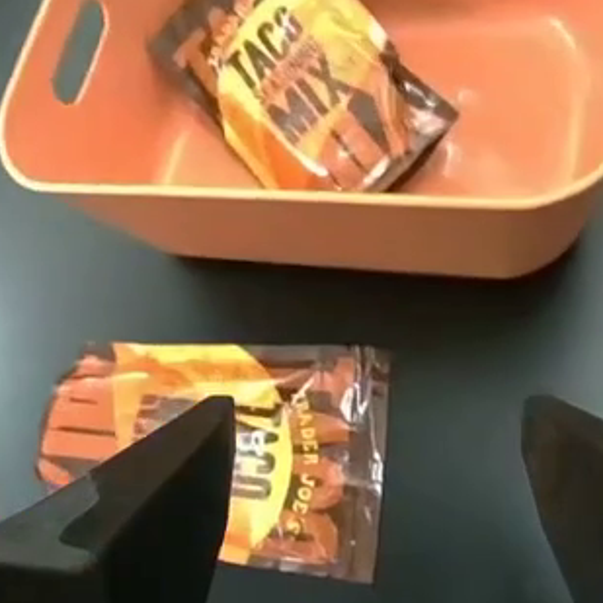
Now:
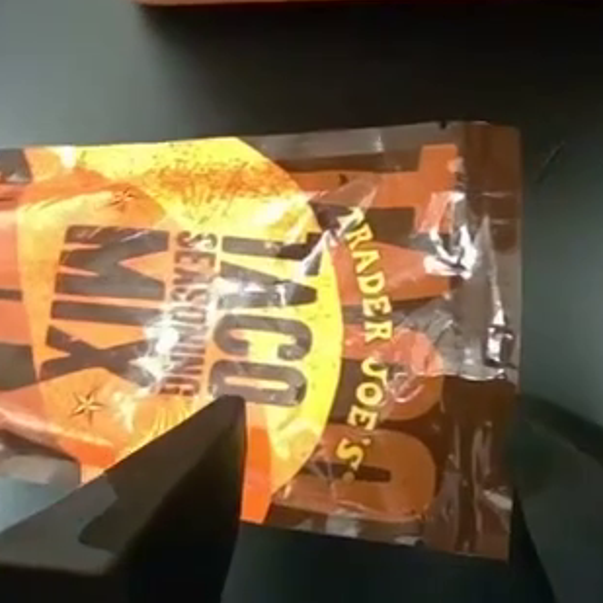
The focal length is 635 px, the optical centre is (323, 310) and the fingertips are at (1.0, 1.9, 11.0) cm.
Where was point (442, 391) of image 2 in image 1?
[342, 493]
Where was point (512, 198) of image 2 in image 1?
[383, 388]
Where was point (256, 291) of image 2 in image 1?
[245, 435]
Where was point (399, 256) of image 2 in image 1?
[323, 418]
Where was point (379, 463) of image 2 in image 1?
[309, 531]
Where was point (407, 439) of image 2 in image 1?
[323, 519]
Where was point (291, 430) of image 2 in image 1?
[262, 513]
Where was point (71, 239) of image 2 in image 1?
[144, 402]
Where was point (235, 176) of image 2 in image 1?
[235, 368]
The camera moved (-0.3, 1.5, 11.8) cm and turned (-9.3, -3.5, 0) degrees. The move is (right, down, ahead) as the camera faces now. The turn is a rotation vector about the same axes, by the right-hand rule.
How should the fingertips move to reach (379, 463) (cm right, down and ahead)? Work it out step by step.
Match in image 1: (309, 531)
Lens distortion: too large to triangulate
Depth ~ 9.9 cm
Right of the camera = (x - centre x) * depth / focal length = (379 - 323) * 9.9 / 635 = 0.9 cm
Down from the camera = (y - centre y) * depth / focal length = (463 - 310) * 9.9 / 635 = 2.4 cm
From the fingertips = (right, down, depth) - fingertips = (0.9, 2.4, 9.9) - (1.0, 1.9, 11.0) = (-0.1, 0.5, -1.1) cm
If I closed now, would that point be between the fingertips? yes
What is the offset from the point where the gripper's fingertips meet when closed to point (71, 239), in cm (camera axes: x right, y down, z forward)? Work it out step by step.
Match in image 1: (144, 402)
Lens distortion: small
Corrected for the turn = (144, 402) rotated by (9.3, 3.5, 0) degrees = (187, 298)
Shift in x = 187 - 71 = 116 px
Pixels from centre = 187 - 323 = -136 px
Depth = (focal length * move right - pixels from centre * move ahead) / shift = (635 * (-0.3) - (-136) * 11.8) / 116 = (-190.5 - (-1604.8)) / 116 = 1414.3 / 116 = 12.2 cm
Right of the camera = (x - centre x) * depth / focal length = (71 - 323) * 12.2 / 635 = -4.8 cm
Down from the camera = (y - centre y) * depth / focal length = (239 - 310) * 12.2 / 635 = -1.4 cm
From the fingertips = (right, down, depth) - fingertips = (-4.8, -1.4, 12.2) - (1.0, 1.9, 11.0) = (-5.8, -3.3, 1.2) cm
If I closed now, would that point be between the fingertips? no
